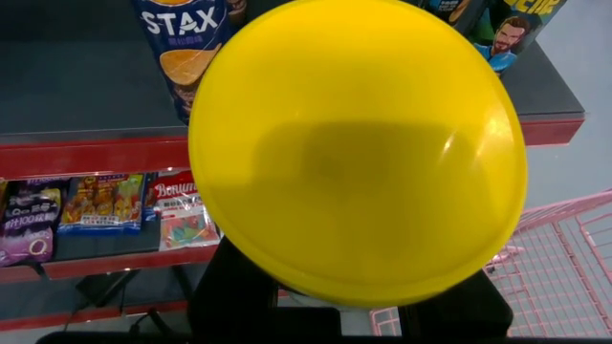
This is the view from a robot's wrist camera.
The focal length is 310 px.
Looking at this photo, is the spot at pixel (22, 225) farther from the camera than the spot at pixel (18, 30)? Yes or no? Yes.
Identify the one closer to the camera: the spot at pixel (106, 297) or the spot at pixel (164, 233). The spot at pixel (164, 233).
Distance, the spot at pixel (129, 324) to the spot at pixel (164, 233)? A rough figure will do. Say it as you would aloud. Five hundred thirty-two millimetres.
